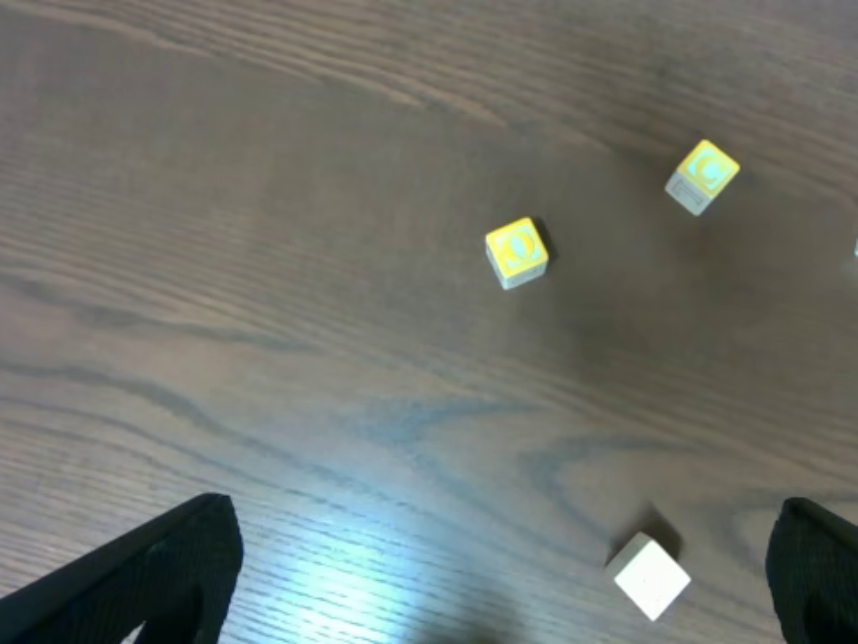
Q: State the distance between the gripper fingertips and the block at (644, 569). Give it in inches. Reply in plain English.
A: About 9.9 inches straight-line.
